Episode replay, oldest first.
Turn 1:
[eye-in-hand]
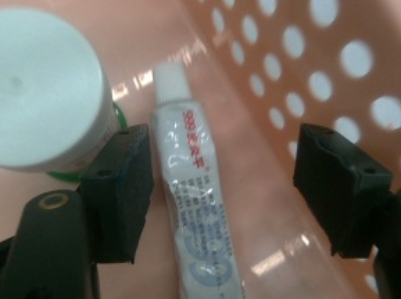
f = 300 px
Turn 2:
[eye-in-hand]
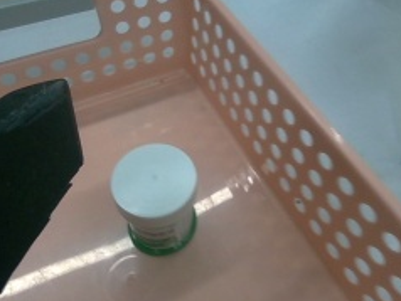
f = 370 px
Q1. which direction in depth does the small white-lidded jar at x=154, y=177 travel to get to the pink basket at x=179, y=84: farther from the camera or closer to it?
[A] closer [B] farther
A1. [B] farther

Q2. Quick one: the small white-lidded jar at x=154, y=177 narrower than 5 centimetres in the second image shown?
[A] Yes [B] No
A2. [A] Yes

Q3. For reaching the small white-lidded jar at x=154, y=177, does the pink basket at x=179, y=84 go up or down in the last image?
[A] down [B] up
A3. [A] down

